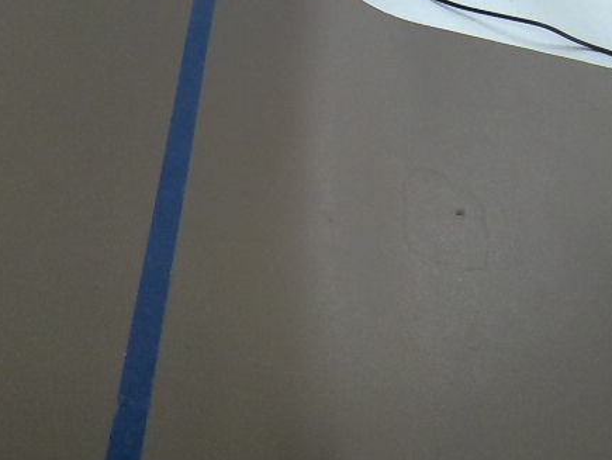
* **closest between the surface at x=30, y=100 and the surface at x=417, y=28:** the surface at x=30, y=100
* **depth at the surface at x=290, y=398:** 22.0 cm
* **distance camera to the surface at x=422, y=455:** 22.0 cm
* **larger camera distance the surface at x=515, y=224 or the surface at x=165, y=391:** the surface at x=515, y=224
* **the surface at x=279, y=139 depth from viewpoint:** 27.9 cm
